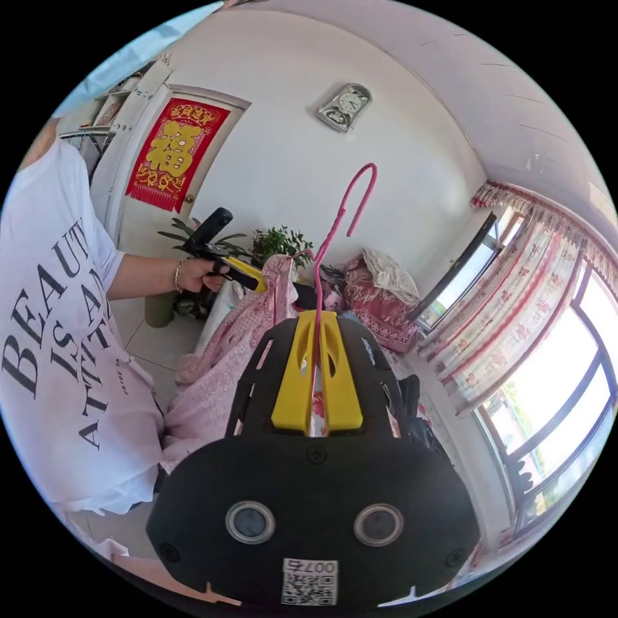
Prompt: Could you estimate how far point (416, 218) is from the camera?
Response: ~133.0 centimetres

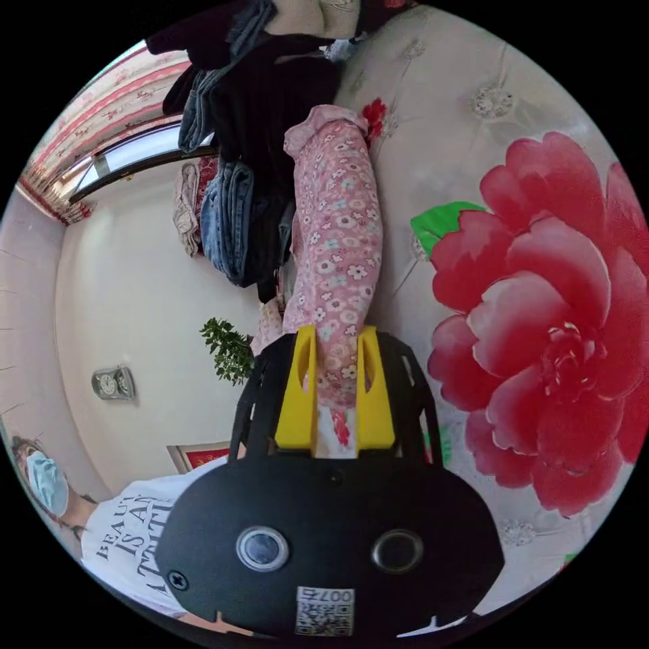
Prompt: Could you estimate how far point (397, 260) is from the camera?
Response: ~11.5 centimetres

